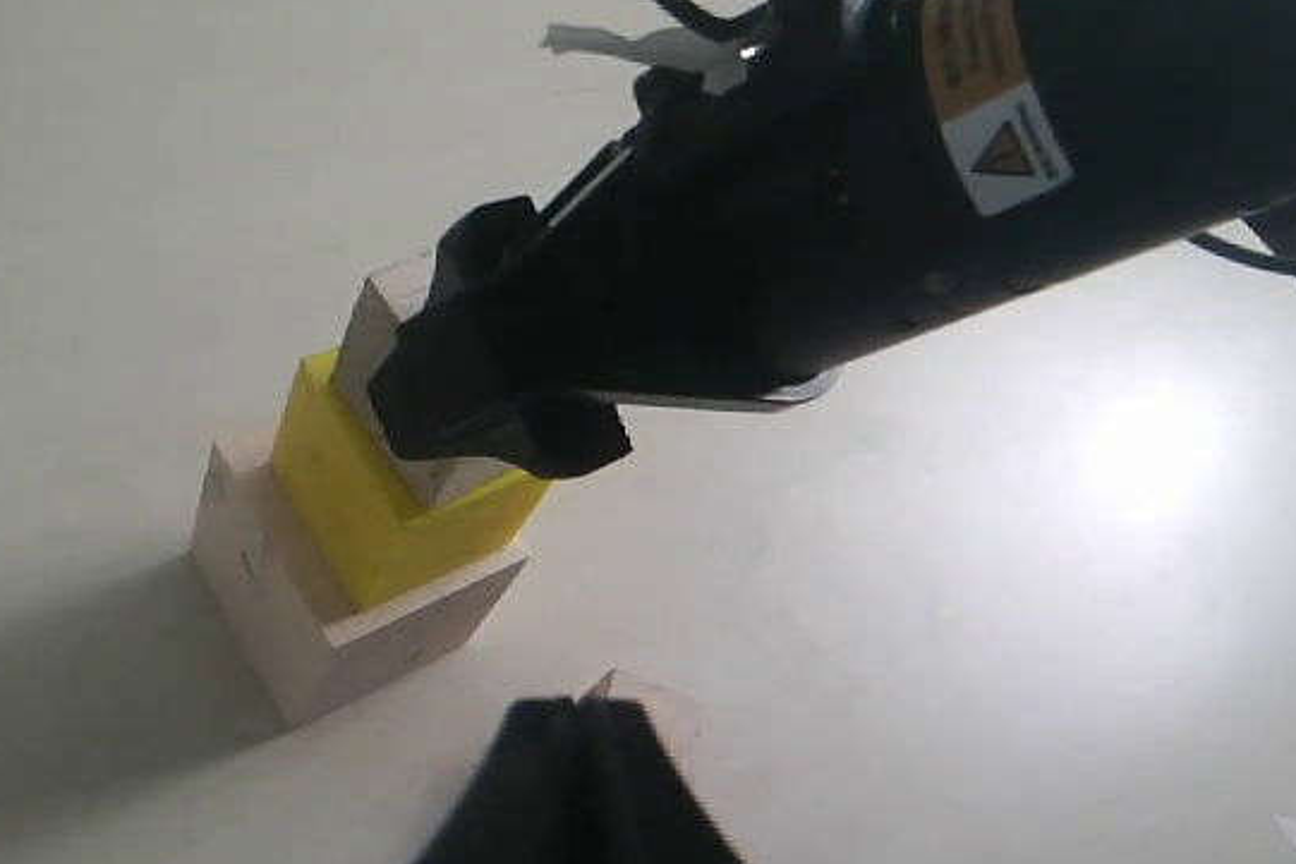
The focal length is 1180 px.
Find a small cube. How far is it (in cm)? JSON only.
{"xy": [322, 652], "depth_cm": 37.0}
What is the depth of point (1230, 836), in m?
0.556
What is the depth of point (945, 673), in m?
0.545
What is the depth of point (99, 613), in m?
0.421
